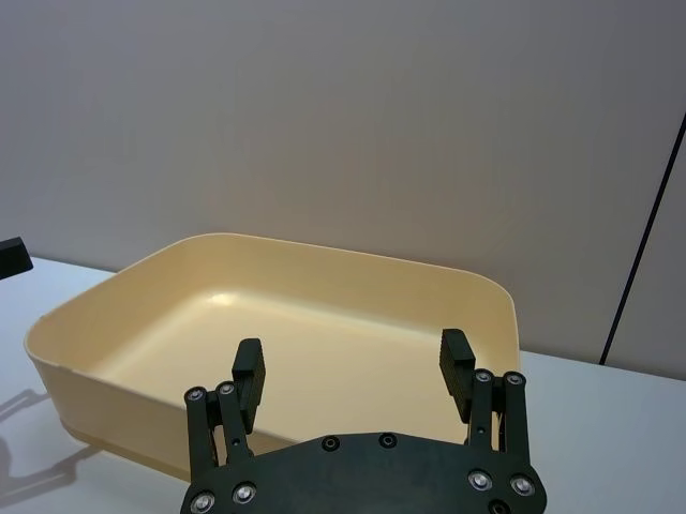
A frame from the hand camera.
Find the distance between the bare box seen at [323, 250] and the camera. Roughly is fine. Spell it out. Four hundred sixty-one millimetres
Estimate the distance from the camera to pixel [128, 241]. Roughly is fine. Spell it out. Five hundred fifty-two millimetres
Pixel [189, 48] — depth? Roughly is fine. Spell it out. Four hundred twenty-four millimetres
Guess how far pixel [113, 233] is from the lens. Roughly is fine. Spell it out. Five hundred fifty-three millimetres
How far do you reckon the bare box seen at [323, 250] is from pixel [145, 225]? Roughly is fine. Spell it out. Two hundred forty-three millimetres
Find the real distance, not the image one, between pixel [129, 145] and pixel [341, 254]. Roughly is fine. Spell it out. Two hundred eighty-two millimetres
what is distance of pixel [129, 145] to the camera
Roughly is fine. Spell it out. Four hundred ninety millimetres
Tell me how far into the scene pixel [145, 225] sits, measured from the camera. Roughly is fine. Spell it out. Five hundred thirty-three millimetres
